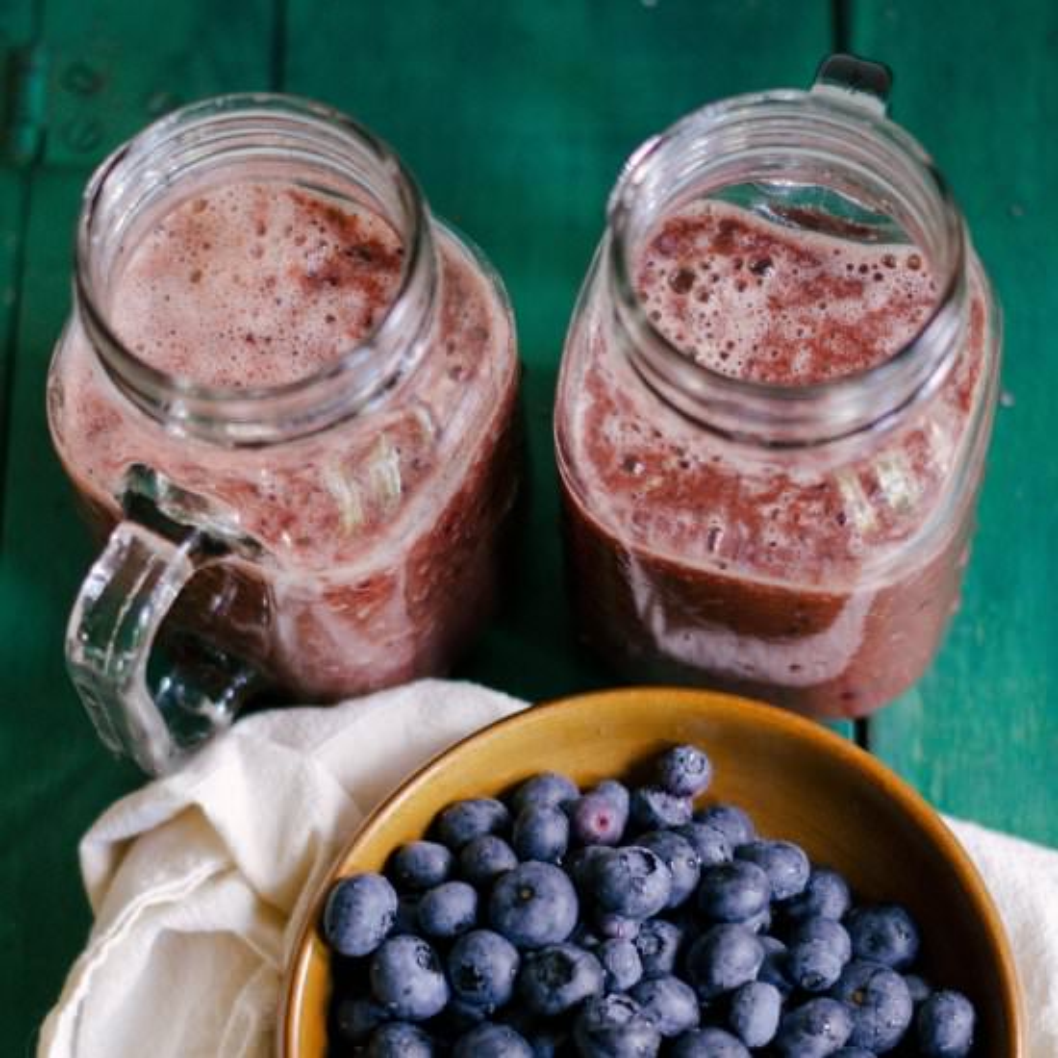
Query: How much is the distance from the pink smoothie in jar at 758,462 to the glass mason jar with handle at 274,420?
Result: approximately 0.094 metres
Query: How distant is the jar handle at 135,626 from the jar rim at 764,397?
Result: approximately 0.131 metres
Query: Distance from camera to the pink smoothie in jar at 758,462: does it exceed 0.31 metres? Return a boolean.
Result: true
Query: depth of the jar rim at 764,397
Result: approximately 0.548 metres
